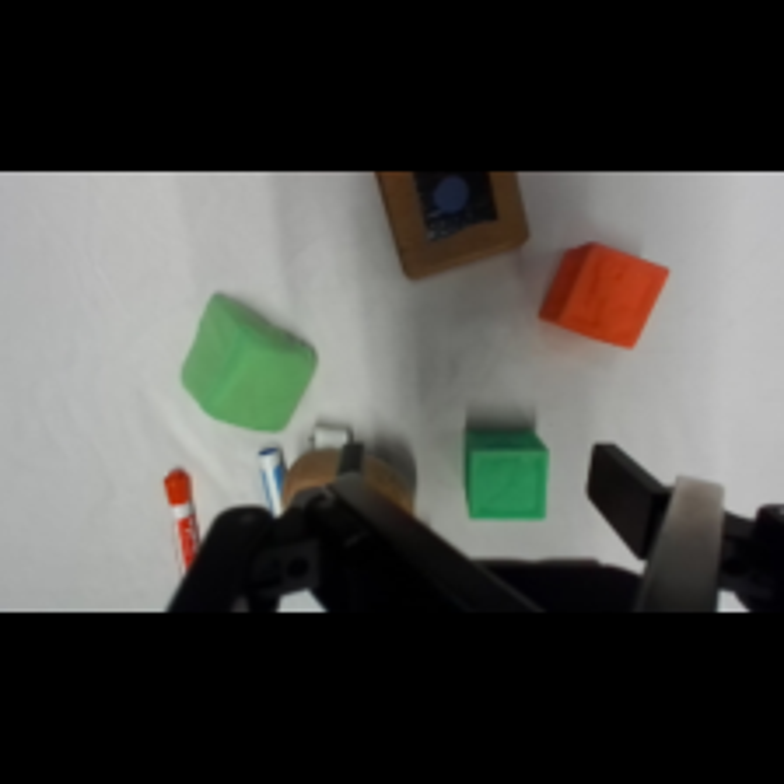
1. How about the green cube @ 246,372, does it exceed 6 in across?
no
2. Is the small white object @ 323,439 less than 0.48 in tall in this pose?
no
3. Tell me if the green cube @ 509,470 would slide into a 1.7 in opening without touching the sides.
no
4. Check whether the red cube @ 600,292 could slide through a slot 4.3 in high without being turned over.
yes
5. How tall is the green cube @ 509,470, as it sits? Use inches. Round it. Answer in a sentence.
It's 2 in tall.
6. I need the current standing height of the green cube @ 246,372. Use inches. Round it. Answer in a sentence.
I'd say 2 in.
